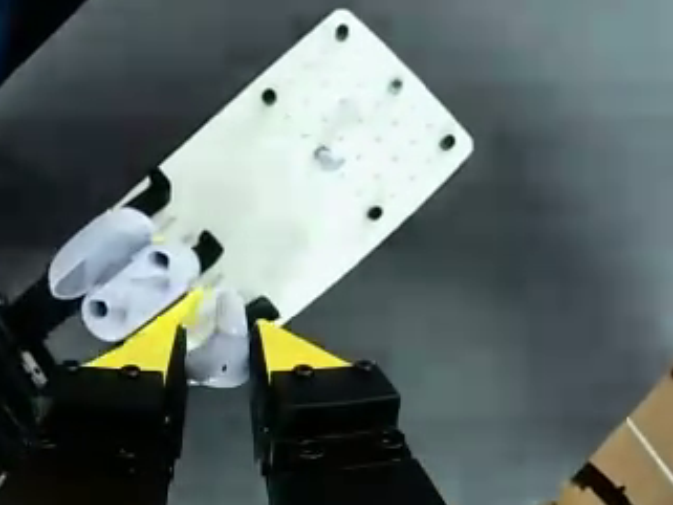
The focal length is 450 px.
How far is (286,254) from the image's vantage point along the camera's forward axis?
0.34 metres

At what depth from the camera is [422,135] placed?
336 millimetres

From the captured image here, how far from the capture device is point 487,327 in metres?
0.36

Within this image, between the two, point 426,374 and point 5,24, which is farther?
point 5,24

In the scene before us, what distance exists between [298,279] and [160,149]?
15.4cm

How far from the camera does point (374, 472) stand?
73 mm

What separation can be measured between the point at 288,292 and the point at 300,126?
12.8 centimetres

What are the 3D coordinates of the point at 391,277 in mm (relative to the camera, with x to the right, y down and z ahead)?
(43, 20, 348)

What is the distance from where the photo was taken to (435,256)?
34.9 cm

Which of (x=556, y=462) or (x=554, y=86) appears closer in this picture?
(x=554, y=86)

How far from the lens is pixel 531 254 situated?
0.35 meters

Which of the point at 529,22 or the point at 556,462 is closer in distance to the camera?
the point at 529,22

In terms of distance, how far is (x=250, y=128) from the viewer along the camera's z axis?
329 millimetres

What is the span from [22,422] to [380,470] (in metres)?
0.18

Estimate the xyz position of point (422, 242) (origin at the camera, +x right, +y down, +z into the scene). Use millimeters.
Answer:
(68, -7, 347)

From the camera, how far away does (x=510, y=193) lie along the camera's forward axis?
1.146 ft

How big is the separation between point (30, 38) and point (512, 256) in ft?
2.84
